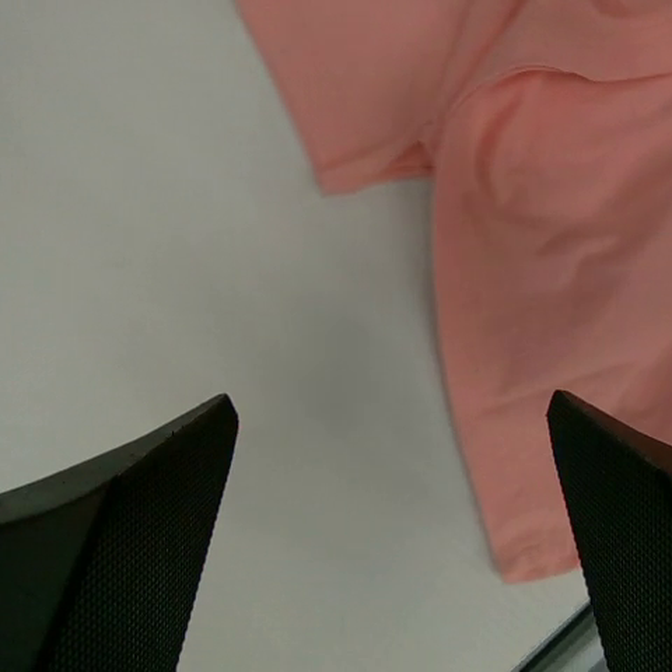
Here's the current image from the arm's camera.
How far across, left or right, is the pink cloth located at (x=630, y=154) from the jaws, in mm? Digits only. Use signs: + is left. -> -123
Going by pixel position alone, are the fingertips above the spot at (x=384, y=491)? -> yes
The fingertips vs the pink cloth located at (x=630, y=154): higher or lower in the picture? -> lower
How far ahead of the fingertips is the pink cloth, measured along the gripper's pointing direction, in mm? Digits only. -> 171
